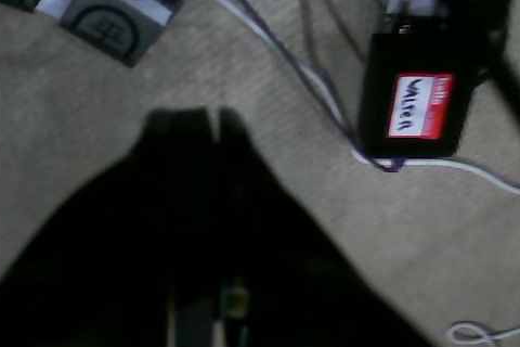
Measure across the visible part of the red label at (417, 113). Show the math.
Physical size ≈ 6.8 cm
Opposite edges: (413, 138), (425, 73)
Size in pixels = √((425 − 413)² + (138 − 73)²) = 66 px
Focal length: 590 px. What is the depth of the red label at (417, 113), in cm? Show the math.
Distance = focal length × physical size ÷ size in pixels = 590 × 6.8 ÷ 66 = 60.8 cm
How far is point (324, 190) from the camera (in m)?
0.785
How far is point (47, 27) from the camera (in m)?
0.630
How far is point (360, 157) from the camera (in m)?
0.750
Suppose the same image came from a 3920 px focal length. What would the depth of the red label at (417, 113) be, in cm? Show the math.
Distance = focal length × physical size ÷ size in pixels = 3920 × 6.8 ÷ 66 = 403.9 cm
